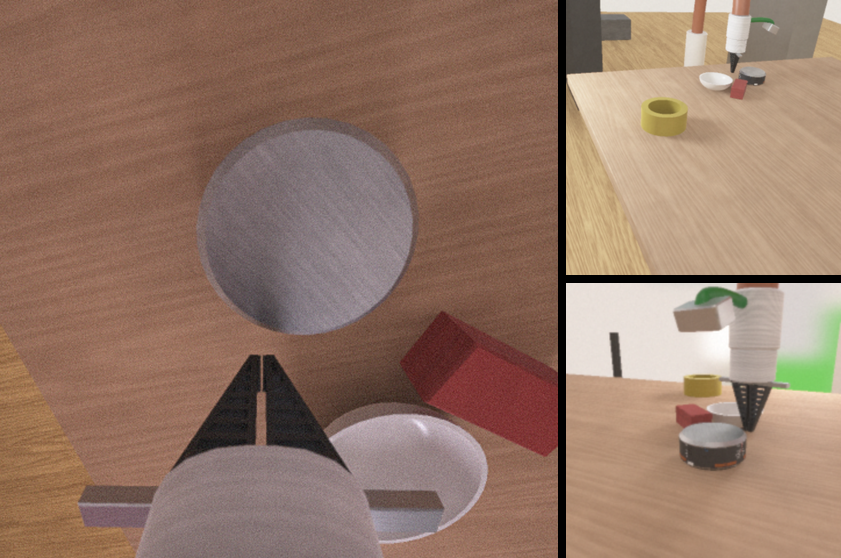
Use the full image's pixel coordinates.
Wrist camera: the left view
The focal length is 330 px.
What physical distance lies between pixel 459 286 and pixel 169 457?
20.0 centimetres

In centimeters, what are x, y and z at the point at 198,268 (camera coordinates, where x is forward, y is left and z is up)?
(16.4, 4.1, 0.5)

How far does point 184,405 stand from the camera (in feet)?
0.642

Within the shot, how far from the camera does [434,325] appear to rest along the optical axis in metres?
0.177

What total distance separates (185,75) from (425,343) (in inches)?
6.63

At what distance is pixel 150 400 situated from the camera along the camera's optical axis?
0.193m

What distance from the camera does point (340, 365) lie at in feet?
0.621

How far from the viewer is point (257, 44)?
5.15 inches

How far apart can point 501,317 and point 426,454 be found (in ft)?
0.312

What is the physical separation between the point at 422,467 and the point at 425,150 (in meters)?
0.185

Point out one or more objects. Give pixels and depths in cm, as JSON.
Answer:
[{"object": "bowl", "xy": [411, 457], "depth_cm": 21.2}, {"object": "can", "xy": [307, 226], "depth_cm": 12.3}, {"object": "block", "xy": [495, 386], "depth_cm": 15.7}]

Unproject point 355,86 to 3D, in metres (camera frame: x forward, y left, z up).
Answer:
(0.138, -0.031, 0.078)

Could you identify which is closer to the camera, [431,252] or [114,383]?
[431,252]

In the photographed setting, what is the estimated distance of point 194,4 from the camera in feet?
0.410

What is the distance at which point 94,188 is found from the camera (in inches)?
5.80

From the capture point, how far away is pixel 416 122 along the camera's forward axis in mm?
144
